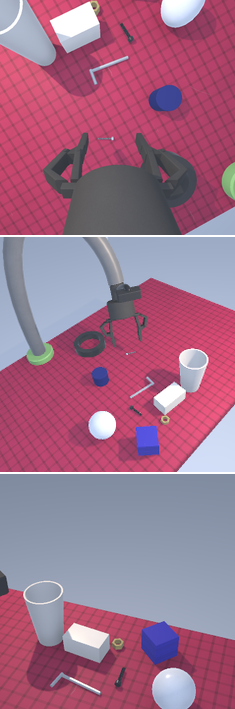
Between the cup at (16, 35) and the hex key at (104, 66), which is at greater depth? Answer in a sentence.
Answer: The hex key sits farther back.
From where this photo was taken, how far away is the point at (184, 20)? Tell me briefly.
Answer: Depth: 8.3 inches.
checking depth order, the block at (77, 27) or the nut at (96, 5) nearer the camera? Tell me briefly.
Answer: The block, by the look of it.
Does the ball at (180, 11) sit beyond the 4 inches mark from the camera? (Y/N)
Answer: Y
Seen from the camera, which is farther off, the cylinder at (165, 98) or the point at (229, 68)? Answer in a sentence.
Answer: It's the point at (229, 68).
